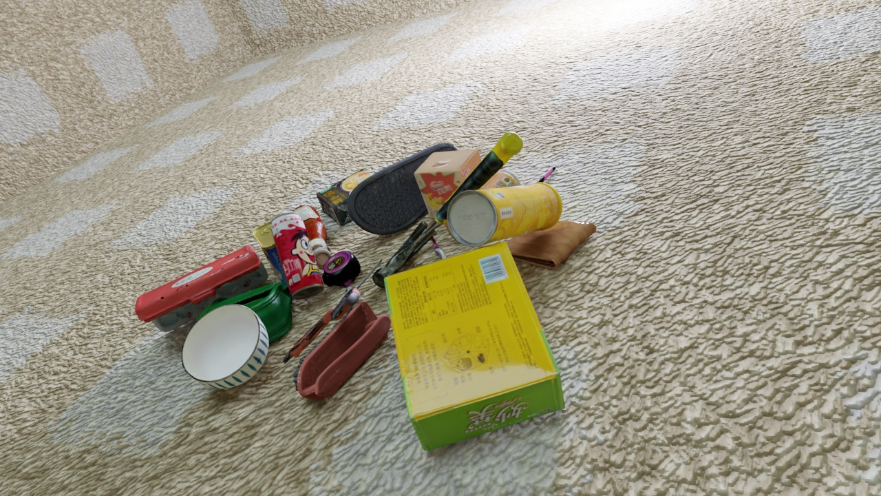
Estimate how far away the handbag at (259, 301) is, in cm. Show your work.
Edges: (199, 317), (288, 288)
Real size parallel to the image plane: about 14.4 cm
Size in pixels = sqrt((288 - 199)^2 + (317 - 288)^2) = 94 px
Focal length: about 630 px
Depth = focal length * real size / size in pixels = 630 * 14.4 / 94 = 96.5 cm
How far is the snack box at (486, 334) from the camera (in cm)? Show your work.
Edges: (442, 259), (495, 430)
Real size parallel to the image plane: about 20.0 cm
Size in pixels = sqrt((495 - 442)^2 + (430 - 259)^2) = 179 px
Depth = focal length * real size / size in pixels = 630 * 20.0 / 179 = 70.4 cm
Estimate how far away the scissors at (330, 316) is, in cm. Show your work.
Edges: (381, 261), (284, 362)
Real size parallel to the image plane: about 19.6 cm
Size in pixels = sqrt((381 - 284)^2 + (362 - 261)^2) = 140 px
Depth = focal length * real size / size in pixels = 630 * 19.6 / 140 = 88.2 cm
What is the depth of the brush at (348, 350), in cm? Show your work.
Edges: (385, 315), (306, 398)
Real size parallel to the image plane: about 14.6 cm
Size in pixels = sqrt((385 - 306)^2 + (398 - 315)^2) = 115 px
Depth = focal length * real size / size in pixels = 630 * 14.6 / 115 = 80.0 cm
